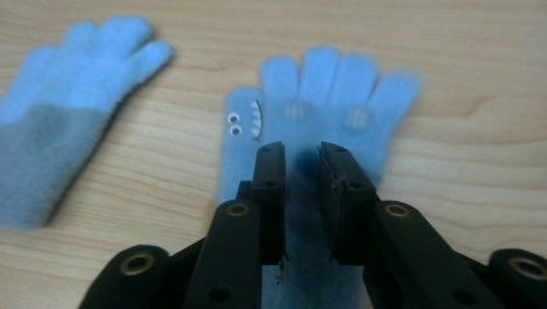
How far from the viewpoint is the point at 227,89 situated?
0.500 feet

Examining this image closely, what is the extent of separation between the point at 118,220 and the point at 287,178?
3.20 inches

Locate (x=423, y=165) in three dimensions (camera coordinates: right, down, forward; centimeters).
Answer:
(6.8, 0.5, 12.7)

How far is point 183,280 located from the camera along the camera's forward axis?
0.063 meters

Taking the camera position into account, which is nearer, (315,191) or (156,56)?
(315,191)

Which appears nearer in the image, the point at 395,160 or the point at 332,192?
the point at 332,192

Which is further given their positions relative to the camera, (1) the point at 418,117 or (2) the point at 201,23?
(2) the point at 201,23

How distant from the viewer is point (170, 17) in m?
0.179

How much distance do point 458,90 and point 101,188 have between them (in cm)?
18.3

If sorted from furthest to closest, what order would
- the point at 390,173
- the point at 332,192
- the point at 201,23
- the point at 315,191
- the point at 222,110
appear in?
the point at 201,23, the point at 222,110, the point at 390,173, the point at 315,191, the point at 332,192

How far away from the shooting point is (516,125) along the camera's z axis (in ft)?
0.428

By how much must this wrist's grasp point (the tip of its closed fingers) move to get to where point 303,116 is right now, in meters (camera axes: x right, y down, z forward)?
(0.006, -0.025, 0.025)

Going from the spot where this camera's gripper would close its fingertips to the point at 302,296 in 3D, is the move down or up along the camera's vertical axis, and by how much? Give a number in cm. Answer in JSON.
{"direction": "down", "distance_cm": 3.9}

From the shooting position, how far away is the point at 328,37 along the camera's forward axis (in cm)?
16.1

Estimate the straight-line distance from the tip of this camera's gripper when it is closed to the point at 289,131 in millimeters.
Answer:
21

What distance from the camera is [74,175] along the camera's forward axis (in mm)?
134

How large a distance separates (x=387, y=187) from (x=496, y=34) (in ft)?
0.364

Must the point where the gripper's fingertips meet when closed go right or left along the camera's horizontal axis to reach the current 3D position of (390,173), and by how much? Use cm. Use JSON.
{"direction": "right", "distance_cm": 4.4}

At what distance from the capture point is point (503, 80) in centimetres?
14.0

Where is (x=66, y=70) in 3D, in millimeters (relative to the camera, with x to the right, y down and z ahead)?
(-115, -47, 154)

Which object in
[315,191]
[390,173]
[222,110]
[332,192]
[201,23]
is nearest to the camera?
[332,192]

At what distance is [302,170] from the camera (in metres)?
0.113

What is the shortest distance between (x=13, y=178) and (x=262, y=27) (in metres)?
0.145

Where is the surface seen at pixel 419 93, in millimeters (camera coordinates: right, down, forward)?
(74, -31, 141)

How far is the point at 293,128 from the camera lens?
12.9 centimetres

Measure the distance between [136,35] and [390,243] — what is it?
174mm
